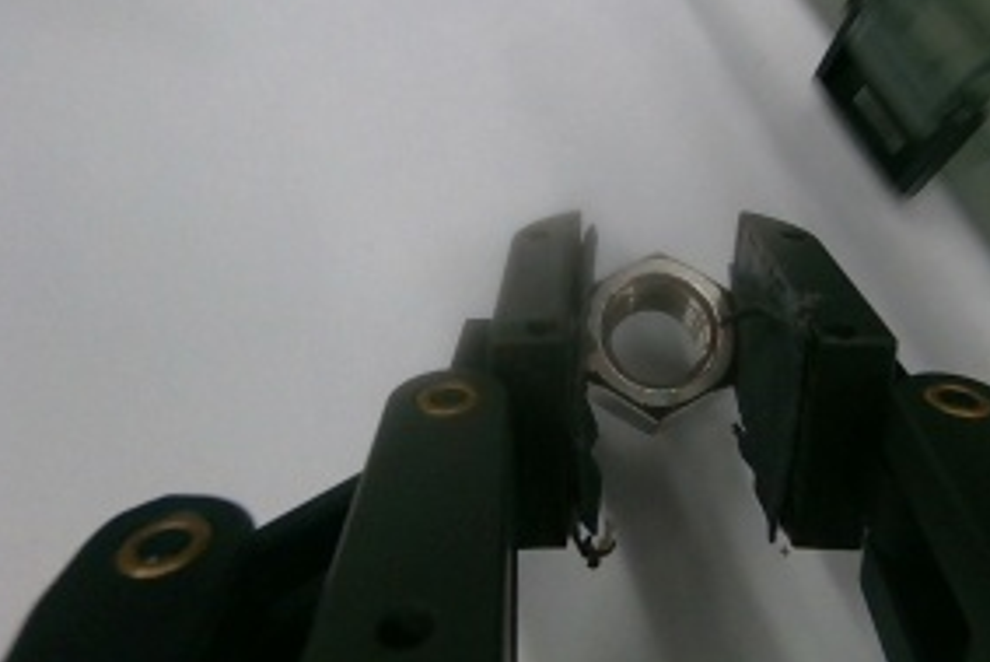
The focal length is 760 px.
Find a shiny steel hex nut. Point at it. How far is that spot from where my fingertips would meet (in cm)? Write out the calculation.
Where the fingertips would meet: at (643, 289), depth ≈ 11.2 cm
Shiny steel hex nut: at (662, 288), depth ≈ 9.4 cm
Ahead = object depth - fingertip depth = 9.4 - 11.2 = -1.8 cm
Right of the fingertips ≈ 0.1 cm
Down from the fingertips ≈ -0.1 cm
Total distance = √(ahead² + right² + down²) = √((-1.8)² + 0.1² + (-0.1)²) = 1.8 cm
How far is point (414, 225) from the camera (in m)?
0.13
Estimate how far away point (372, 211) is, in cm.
13.0
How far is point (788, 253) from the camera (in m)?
0.08
